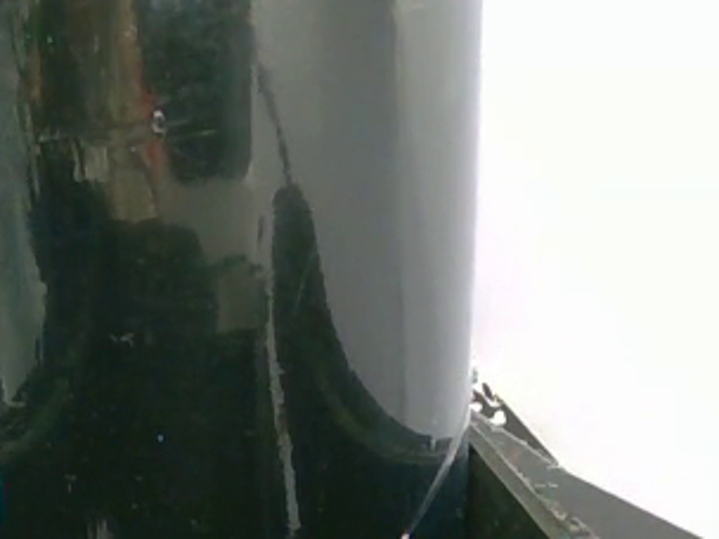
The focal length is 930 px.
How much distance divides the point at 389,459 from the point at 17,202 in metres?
0.044

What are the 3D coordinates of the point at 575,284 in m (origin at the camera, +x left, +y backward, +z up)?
(-0.140, -0.636, -0.011)

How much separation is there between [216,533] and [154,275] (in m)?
0.025

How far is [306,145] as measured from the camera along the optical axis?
0.273 ft

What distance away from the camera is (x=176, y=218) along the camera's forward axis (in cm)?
8.0

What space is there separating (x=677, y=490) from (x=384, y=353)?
579 millimetres

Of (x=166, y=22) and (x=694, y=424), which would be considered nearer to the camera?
(x=166, y=22)

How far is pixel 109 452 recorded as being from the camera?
8.3 centimetres

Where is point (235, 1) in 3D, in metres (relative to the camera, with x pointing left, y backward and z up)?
(0.011, -0.079, 0.023)

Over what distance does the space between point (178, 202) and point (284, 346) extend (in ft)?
0.054

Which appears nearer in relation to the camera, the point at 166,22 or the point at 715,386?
the point at 166,22

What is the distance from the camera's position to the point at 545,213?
2.098 ft

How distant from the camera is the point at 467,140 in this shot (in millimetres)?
98

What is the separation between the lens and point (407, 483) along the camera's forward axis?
0.096 metres

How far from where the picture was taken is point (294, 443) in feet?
0.285

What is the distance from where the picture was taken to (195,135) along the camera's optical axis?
0.260ft

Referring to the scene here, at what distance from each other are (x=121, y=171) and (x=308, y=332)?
0.023 metres

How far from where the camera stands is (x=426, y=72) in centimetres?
9.0

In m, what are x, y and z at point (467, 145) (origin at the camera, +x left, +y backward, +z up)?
(-0.011, -0.098, 0.013)

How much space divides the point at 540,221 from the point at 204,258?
1.895 feet

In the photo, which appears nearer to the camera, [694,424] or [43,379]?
[43,379]
